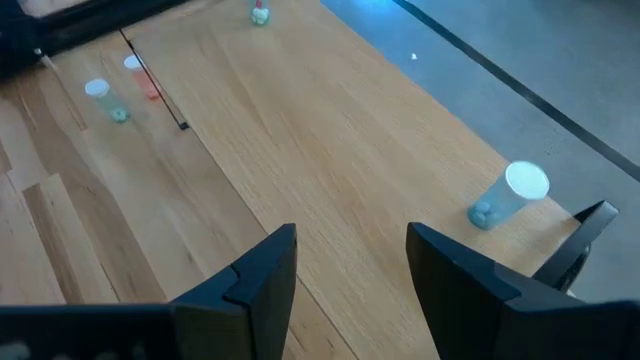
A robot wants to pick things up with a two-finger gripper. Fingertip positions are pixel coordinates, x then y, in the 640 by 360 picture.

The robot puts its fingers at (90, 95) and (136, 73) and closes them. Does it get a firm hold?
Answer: No

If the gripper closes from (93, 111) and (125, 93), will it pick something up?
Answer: Yes

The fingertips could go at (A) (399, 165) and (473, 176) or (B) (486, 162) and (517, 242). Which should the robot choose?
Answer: B

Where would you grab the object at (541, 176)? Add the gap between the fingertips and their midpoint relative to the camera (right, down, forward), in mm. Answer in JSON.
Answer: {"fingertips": [[476, 174], [529, 227]], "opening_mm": 48, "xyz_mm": [121, 13, 222]}

